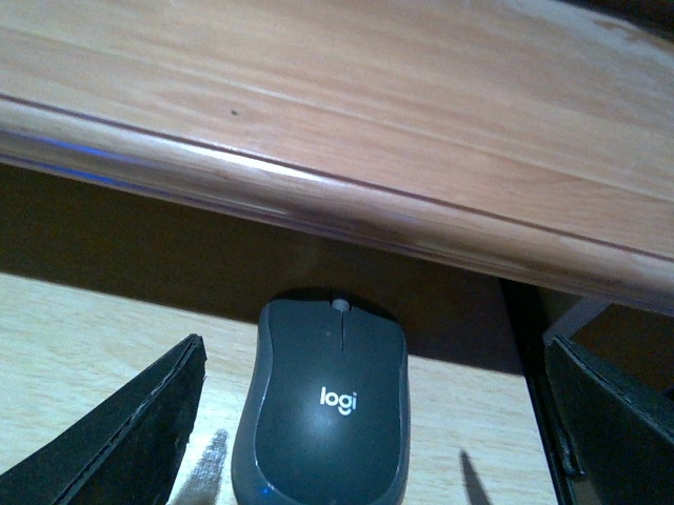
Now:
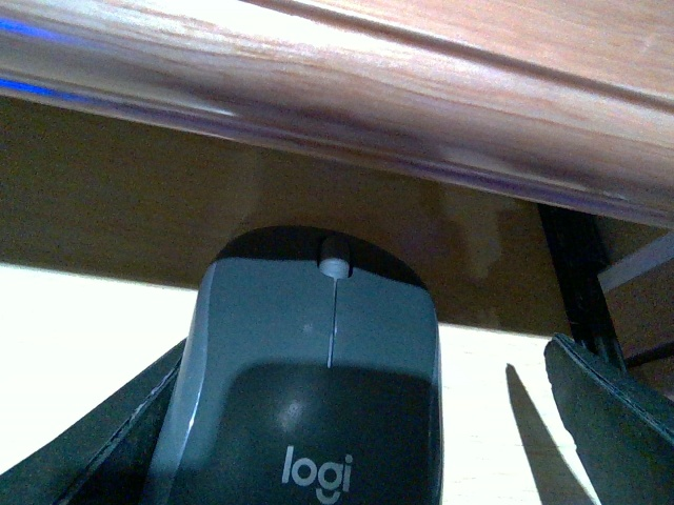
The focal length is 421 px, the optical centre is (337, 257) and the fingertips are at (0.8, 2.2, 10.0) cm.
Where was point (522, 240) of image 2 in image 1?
[489, 309]
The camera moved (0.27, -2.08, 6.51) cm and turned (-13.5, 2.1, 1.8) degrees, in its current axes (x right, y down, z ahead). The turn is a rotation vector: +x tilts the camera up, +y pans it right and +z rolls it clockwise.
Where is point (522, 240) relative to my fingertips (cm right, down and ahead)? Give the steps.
Match in image 1: (489, 309)
Lens distortion: small
Without the rotation = (489, 309) rotated by (13.5, -2.1, -1.8) degrees = (472, 205)
Parallax in x = 472 - 522 = -50 px
Pixels from centre = 472 - 337 = 135 px
Depth = (focal length × move right - pixels from centre × move ahead) / parallax = (421 × 0.27 - 135 × 6.51) / (-50) = (113.67 - 878.85) / (-50) = -765.18 / (-50) = 15.3 cm
Right of the camera = (x - centre x) × depth / focal length = (522 - 337) × 15.3 / 421 = 6.7 cm
Down from the camera = (y - centre y) × depth / focal length = (240 - 257) × 15.3 / 421 = -0.6 cm
From the fingertips = (right, down, depth) - fingertips = (6.7, -0.6, 15.3) - (0.8, 2.2, 10.0) = (5.9, -2.8, 5.3) cm
If I closed now, would that point be between the fingertips? no
